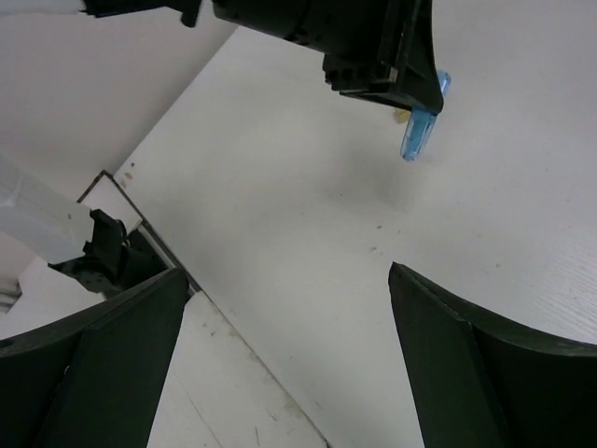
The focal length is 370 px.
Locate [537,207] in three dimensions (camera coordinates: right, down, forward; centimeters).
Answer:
(23.3, -1.9, 35.8)

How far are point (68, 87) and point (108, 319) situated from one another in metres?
0.700

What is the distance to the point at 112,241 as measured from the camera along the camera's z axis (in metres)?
0.471

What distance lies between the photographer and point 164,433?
17.38 inches

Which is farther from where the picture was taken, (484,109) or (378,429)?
(484,109)

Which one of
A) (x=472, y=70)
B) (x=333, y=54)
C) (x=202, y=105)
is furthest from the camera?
(x=202, y=105)

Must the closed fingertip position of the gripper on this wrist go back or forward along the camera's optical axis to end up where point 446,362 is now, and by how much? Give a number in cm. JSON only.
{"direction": "back", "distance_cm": 5.7}

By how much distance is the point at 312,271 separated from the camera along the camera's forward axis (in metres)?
0.442

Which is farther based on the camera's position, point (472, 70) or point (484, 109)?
point (472, 70)

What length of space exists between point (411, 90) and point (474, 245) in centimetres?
17.2

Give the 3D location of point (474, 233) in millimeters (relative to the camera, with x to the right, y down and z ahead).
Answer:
(178, 7, 375)

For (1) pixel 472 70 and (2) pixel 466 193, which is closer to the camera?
(2) pixel 466 193

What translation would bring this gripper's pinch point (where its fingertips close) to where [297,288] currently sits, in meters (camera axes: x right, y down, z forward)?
(0.001, 0.055, 0.292)

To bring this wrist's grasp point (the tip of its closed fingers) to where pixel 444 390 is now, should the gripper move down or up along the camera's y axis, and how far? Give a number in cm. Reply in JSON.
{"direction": "down", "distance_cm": 2.3}

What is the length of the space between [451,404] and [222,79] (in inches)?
27.76

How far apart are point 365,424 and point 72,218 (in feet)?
1.260

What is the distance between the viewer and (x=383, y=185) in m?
0.445

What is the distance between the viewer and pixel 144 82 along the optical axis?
710 millimetres

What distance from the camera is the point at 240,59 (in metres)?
0.692

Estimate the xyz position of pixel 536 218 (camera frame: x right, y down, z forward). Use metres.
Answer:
(0.230, -0.007, 0.355)

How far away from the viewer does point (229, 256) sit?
1.670 feet

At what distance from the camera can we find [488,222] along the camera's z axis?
1.226 feet

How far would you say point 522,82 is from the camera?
0.418 metres

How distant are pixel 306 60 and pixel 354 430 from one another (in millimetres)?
535

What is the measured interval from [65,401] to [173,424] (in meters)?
0.433

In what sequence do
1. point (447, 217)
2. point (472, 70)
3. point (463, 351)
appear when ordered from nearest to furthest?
point (463, 351), point (447, 217), point (472, 70)

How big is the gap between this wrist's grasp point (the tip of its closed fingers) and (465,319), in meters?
0.076
